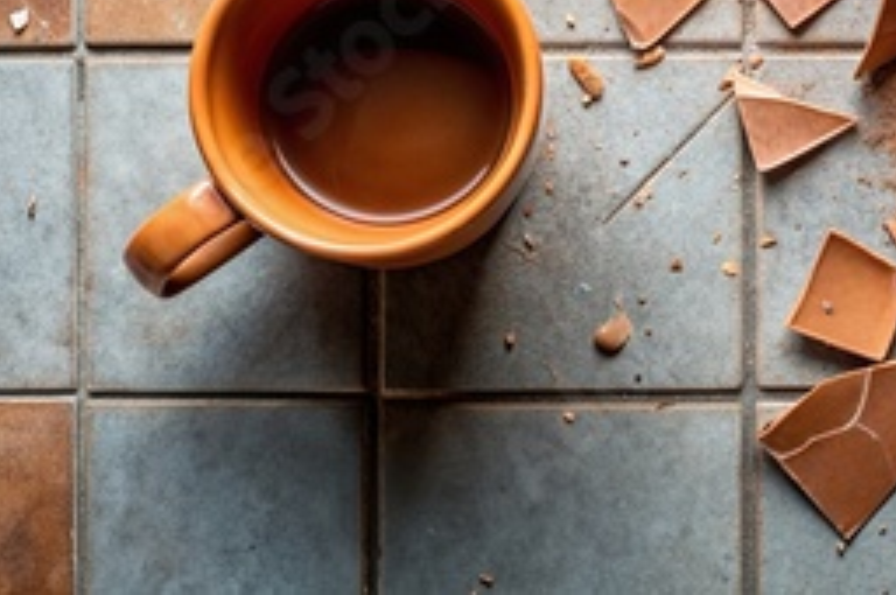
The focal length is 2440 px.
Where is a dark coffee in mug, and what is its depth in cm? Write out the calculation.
Position in the image: (386, 103)
Opposite edges: (264, 124), (512, 85)
Size in the image = √((512 - 264)² + (124 - 85)²) = 251 px
Physical size ≈ 6.5 cm
Distance = focal length × physical size / size in the image = 2440 × 6.5 / 251 = 63.2 cm
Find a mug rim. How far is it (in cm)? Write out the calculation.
Position in the image: (404, 232)
Opposite edges: (190, 85), (533, 141)
Size in the image = √((533 - 190)² + (141 - 85)²) = 348 px
Physical size ≈ 8.6 cm
Distance = focal length × physical size / size in the image = 2440 × 8.6 / 348 = 60.3 cm
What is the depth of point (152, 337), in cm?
67.3
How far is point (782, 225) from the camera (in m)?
0.67
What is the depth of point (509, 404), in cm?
67.2
